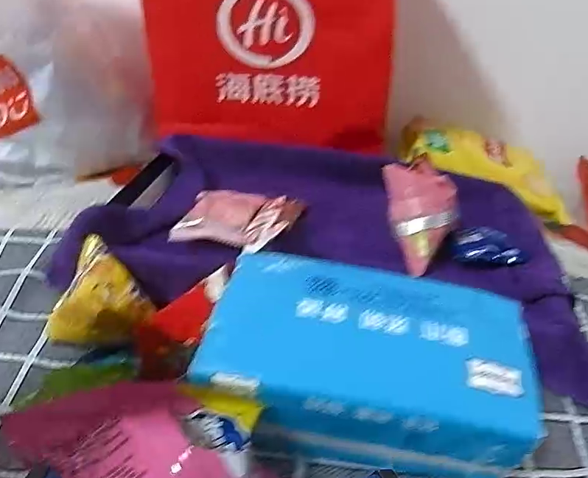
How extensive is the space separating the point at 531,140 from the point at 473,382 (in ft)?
1.486

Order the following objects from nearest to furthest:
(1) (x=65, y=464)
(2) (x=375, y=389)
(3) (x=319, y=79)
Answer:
1. (1) (x=65, y=464)
2. (2) (x=375, y=389)
3. (3) (x=319, y=79)

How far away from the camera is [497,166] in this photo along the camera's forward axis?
17.18 inches

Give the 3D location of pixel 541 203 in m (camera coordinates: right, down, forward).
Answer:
(0.255, -0.051, 0.421)

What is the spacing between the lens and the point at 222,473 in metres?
0.133

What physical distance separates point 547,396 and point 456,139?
0.958ft

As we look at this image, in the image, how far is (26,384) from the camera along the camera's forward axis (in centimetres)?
21.8

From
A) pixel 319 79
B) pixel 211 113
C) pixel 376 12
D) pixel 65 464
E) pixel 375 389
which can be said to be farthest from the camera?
pixel 211 113

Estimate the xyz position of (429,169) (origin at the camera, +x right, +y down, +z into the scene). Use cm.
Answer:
(10.7, -5.8, 34.9)

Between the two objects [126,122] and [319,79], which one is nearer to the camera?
[319,79]

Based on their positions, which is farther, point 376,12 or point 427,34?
point 427,34

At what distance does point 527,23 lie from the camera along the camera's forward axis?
447 mm

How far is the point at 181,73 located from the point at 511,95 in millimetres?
378

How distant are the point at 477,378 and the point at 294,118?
310 mm

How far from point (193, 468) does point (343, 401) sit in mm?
65

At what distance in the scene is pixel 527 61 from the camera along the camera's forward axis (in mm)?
471

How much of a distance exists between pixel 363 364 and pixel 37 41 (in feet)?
1.286

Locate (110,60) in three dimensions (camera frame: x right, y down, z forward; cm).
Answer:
(-17.6, -19.6, 42.2)

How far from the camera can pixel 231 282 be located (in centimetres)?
21.7

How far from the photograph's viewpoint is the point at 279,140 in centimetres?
43.6

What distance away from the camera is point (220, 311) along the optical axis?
0.654 feet

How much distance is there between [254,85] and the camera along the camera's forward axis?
41.3 centimetres

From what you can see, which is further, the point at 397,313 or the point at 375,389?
the point at 397,313
